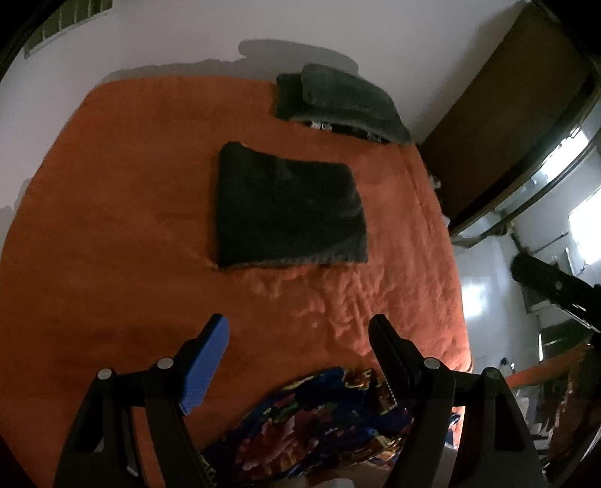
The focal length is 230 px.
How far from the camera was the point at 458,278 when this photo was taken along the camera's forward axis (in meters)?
0.560

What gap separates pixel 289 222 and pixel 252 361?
268 millimetres

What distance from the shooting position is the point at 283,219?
44.8 centimetres

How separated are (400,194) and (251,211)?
17.97 inches

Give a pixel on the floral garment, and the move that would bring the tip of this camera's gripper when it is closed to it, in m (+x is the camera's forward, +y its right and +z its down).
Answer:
(323, 420), offset (0.168, 0.039, 0.240)

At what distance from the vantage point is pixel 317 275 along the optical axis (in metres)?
0.441

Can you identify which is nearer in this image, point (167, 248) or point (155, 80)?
point (167, 248)

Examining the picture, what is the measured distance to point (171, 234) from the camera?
40.0 centimetres

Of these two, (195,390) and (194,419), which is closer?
(195,390)

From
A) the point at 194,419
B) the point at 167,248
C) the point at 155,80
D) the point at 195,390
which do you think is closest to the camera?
the point at 195,390

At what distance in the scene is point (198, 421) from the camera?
0.917 ft

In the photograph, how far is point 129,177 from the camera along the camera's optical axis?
41.4 centimetres

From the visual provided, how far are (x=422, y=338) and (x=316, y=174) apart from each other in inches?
18.08

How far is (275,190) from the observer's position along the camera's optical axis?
18.60 inches

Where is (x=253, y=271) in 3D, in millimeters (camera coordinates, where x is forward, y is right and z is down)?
(411, -85, 37)

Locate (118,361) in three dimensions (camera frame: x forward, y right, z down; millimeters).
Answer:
(276, -321, 195)

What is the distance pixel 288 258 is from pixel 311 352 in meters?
0.177

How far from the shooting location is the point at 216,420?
28.9cm
